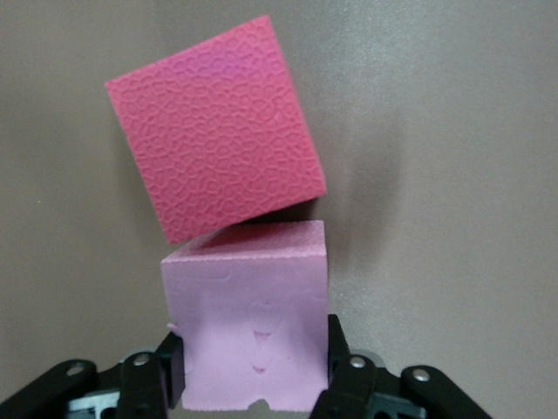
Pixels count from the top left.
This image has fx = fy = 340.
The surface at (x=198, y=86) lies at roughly 11.1 cm from the camera.
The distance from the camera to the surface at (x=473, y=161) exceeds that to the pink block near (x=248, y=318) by 3.7 cm.
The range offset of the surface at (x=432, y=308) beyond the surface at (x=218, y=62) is 6.6 cm.
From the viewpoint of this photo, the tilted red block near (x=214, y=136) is 11.3 cm away.
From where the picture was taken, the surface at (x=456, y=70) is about 15.5 cm away.
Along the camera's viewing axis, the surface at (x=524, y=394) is 17.7 cm out.
